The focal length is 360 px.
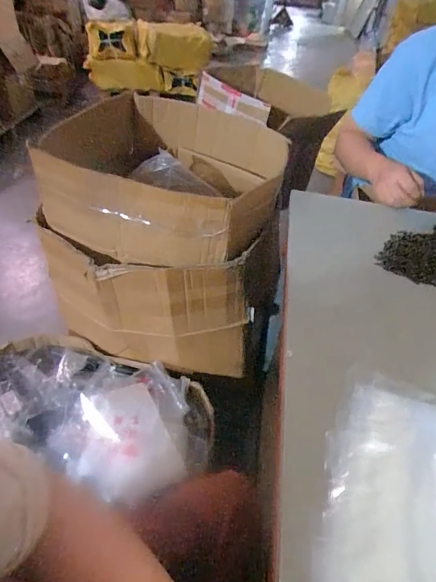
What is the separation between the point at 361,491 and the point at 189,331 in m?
0.534

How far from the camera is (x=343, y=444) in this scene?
1.171ft

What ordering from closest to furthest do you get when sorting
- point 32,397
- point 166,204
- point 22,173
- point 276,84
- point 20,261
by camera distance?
point 166,204 → point 32,397 → point 276,84 → point 20,261 → point 22,173

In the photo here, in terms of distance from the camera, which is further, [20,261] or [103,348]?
[20,261]

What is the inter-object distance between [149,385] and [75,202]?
1.455ft

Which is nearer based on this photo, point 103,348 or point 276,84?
point 103,348

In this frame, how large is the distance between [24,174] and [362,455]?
242.8cm

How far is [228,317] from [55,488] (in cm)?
52.2

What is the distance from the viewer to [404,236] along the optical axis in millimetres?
660

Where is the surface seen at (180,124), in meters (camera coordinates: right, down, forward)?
(-0.094, -0.425, 0.929)

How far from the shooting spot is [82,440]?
2.467ft

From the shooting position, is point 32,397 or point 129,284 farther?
point 32,397

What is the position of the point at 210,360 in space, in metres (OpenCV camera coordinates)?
(-0.019, 0.176, 0.930)

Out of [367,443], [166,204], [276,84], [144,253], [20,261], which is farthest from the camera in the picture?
[20,261]

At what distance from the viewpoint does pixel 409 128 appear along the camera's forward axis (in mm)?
872

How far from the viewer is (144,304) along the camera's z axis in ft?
2.522

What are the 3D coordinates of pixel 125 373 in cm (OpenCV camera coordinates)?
(-23.8, 21.4, 94.3)

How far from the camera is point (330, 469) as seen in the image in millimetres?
341

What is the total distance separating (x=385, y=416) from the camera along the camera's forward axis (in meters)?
0.381

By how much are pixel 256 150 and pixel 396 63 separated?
36.3cm

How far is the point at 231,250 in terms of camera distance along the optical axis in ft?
2.388

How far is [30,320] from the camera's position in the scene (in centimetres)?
172.1

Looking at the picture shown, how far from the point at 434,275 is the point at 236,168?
0.561 meters
